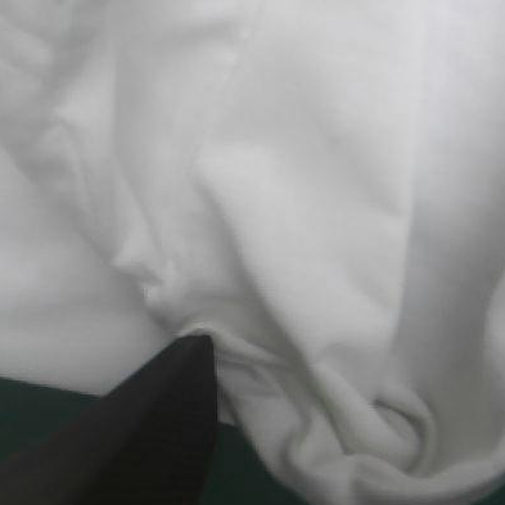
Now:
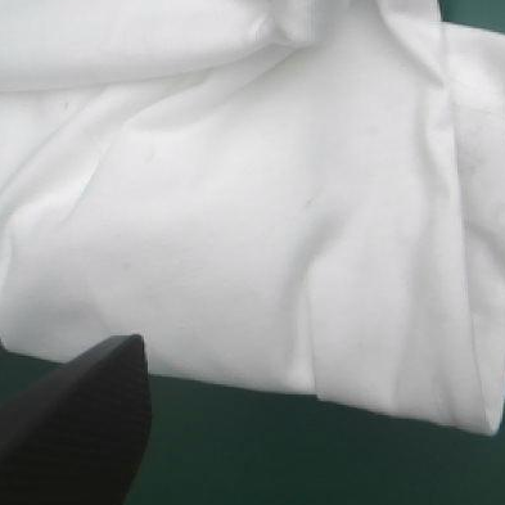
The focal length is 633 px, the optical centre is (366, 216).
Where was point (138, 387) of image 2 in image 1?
on the gripper
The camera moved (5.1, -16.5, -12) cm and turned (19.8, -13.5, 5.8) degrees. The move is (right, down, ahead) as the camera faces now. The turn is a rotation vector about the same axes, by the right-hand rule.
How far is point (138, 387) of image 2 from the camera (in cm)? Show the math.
In image 1: it moves with the camera, so can't triangulate
Depth ~ 11.6 cm
